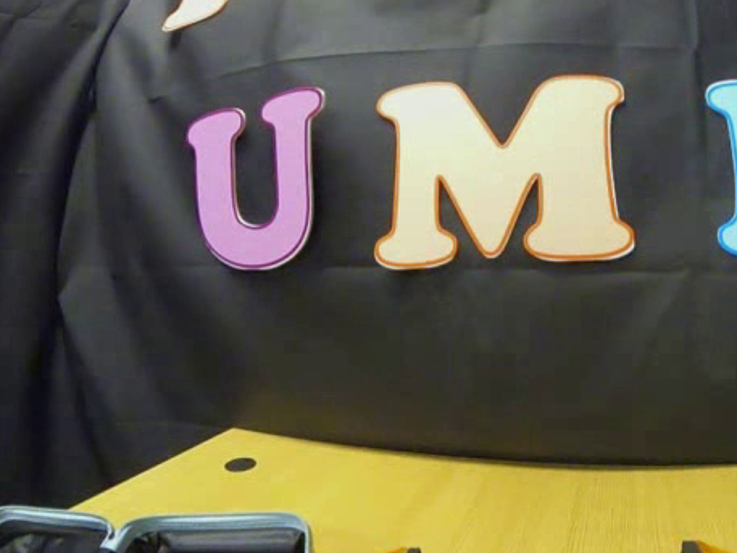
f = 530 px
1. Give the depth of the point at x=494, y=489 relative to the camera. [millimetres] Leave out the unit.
650
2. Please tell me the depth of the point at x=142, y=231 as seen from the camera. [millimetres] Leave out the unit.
993
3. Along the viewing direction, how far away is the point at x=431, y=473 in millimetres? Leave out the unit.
722
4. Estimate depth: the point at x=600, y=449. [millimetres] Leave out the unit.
667
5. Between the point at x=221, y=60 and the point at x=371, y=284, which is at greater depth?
point at x=221, y=60
